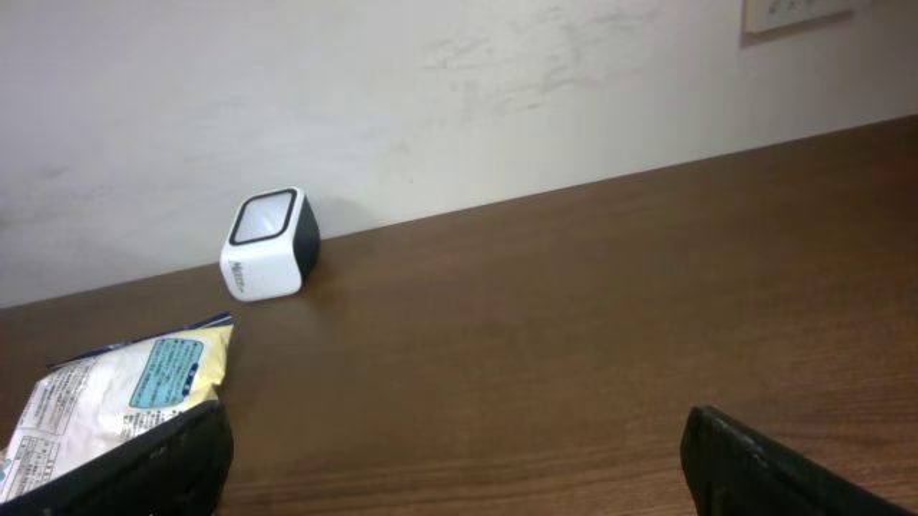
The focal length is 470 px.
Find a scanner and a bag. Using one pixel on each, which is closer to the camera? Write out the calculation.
Scanner: pixel (268, 247), depth ≈ 51.1 cm
Bag: pixel (116, 390), depth ≈ 33.4 cm
Comparison: 33.4 < 51.1
Closer to the camera: bag
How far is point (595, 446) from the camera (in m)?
0.278
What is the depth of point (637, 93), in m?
0.563
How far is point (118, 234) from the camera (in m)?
0.653
